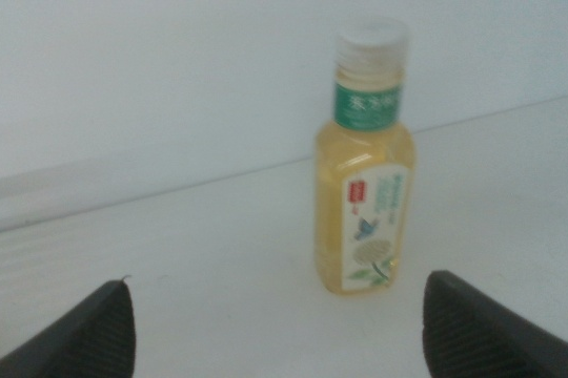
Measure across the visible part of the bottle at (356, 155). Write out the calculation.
Real size: about 6.4 cm
Endpoints: (315, 155), (414, 156)
Apparent size = sqrt((414 - 315)^2 + (156 - 155)^2) = 99 px
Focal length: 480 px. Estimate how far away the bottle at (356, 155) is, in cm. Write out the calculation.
Depth = focal length * real size / apparent size = 480 * 6.4 / 99 = 31.0 cm
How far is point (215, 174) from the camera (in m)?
0.512
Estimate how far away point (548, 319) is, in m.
0.351
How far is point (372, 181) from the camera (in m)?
0.305
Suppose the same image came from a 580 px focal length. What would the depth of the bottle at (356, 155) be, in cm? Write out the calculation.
Depth = focal length * real size / apparent size = 580 * 6.4 / 99 = 37.5 cm
